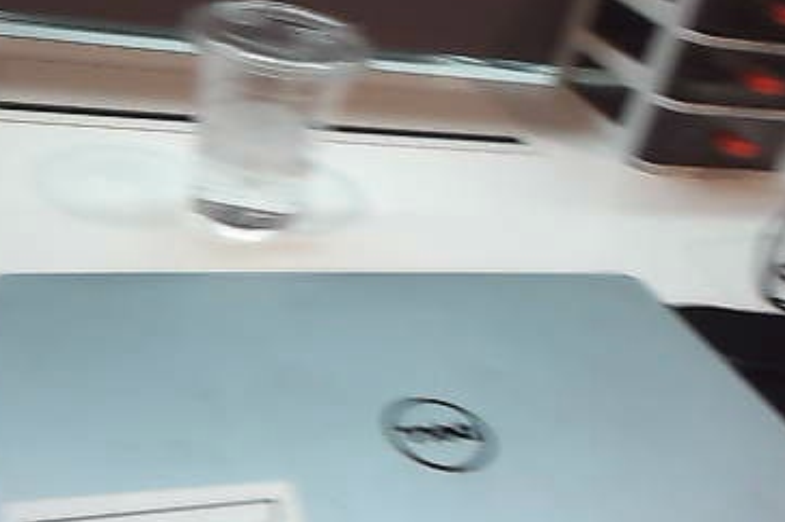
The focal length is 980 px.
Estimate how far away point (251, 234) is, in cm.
51.5
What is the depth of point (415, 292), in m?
0.452
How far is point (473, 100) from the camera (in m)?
0.791
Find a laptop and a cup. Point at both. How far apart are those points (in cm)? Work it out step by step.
Laptop: at (555, 503), depth ≈ 34.2 cm
Cup: at (277, 63), depth ≈ 45.8 cm
Difference in the image plane ≈ 19.7 cm
Depth difference = 45.8 − 34.2 = 11.6 cm
Distance = √(difference in the image plane² + depth difference²) = √(19.7² + 11.6²) = 22.9 cm
